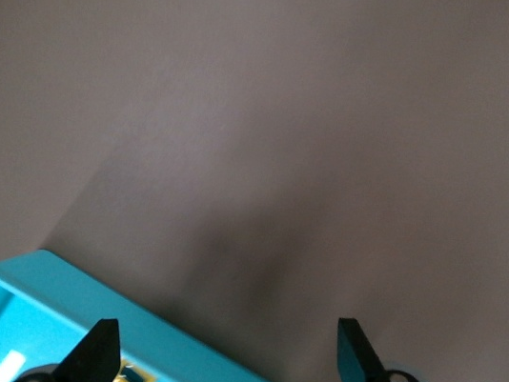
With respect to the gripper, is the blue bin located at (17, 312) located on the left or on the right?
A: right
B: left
B
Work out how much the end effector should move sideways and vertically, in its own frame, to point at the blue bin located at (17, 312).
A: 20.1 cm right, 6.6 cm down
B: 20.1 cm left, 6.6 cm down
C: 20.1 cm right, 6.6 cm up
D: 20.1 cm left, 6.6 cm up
B
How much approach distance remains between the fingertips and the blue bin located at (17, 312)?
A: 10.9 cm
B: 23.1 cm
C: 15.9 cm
C
